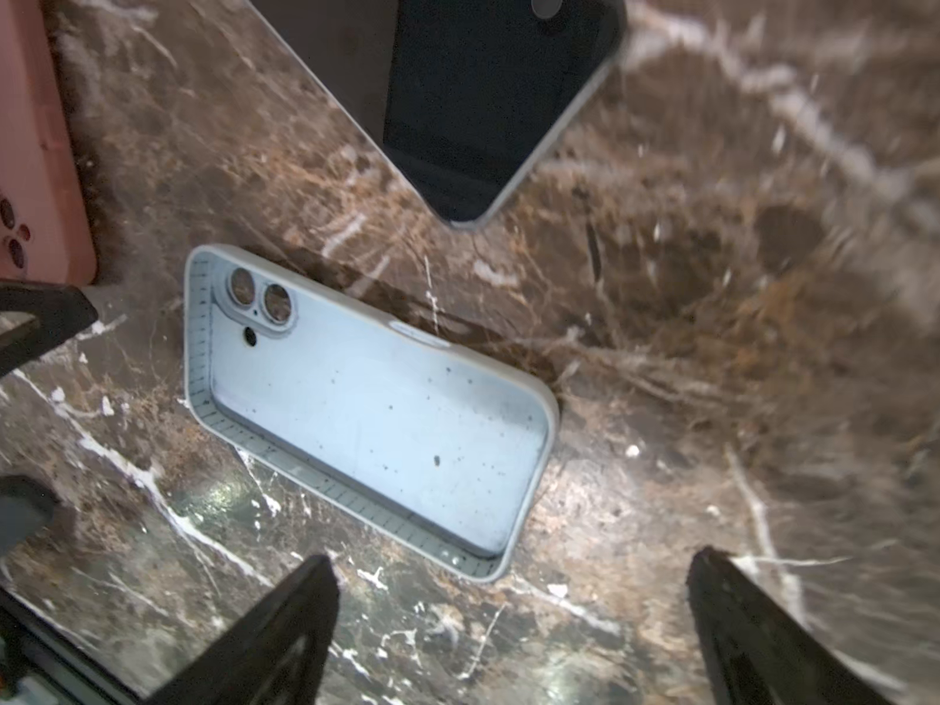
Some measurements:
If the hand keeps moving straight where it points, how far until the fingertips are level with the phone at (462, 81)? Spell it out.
seventy millimetres
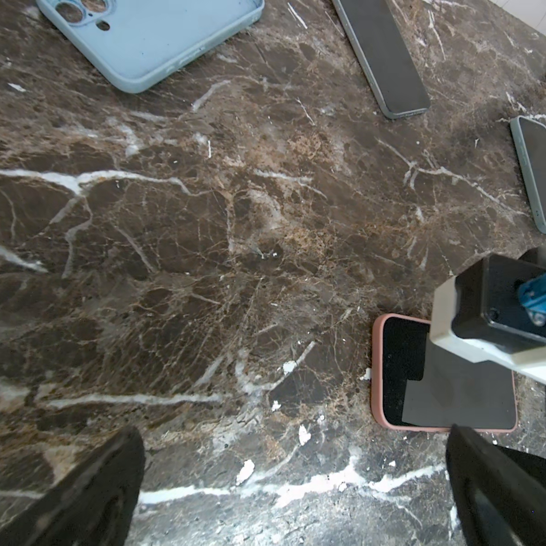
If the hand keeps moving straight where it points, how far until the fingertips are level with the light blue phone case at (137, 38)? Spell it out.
one hundred eighty-five millimetres
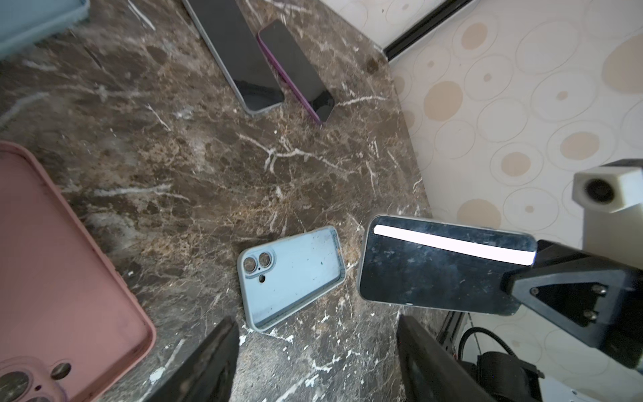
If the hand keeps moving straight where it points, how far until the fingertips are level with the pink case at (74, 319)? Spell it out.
thirty-four millimetres
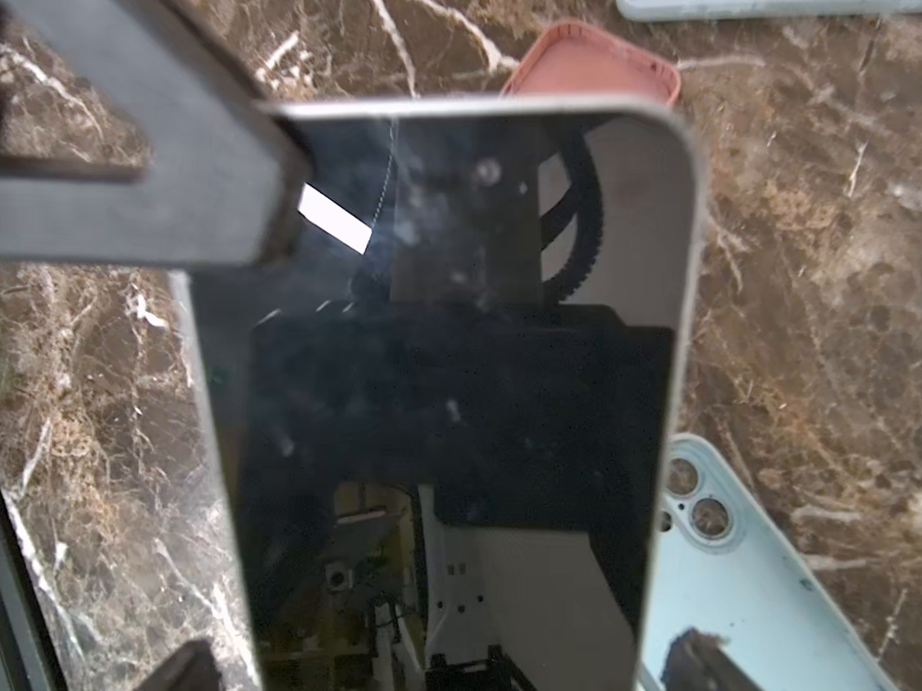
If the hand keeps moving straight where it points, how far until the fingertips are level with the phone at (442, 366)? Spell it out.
eight millimetres
